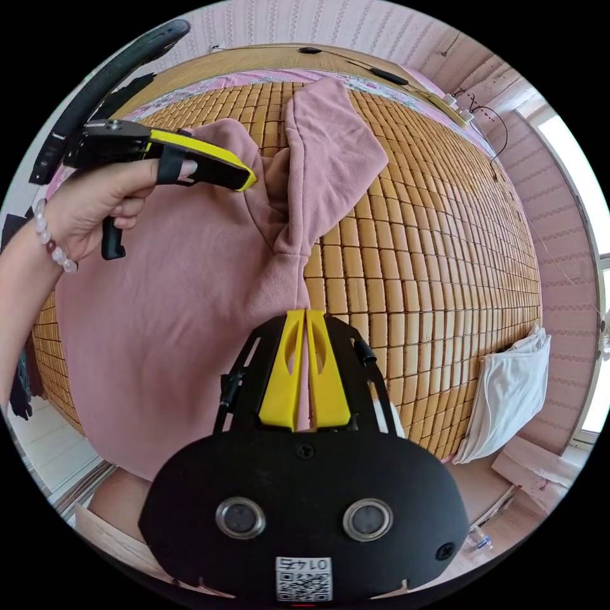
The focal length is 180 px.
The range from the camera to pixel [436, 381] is 186 millimetres.
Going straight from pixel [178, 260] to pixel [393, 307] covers 238 millimetres.
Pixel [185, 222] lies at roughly 156 millimetres from the camera.
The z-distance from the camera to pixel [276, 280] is 148 millimetres.
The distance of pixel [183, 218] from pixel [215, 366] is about 164 millimetres.
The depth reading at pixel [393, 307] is 181 millimetres.
